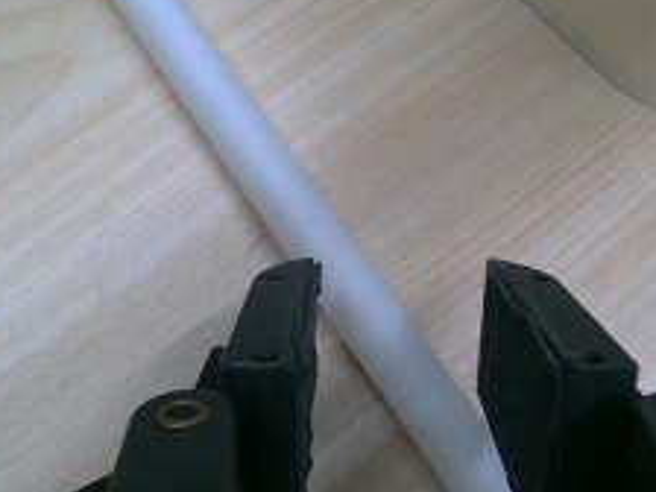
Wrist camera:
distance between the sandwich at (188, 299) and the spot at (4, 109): can't see any sandwich
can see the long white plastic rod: yep
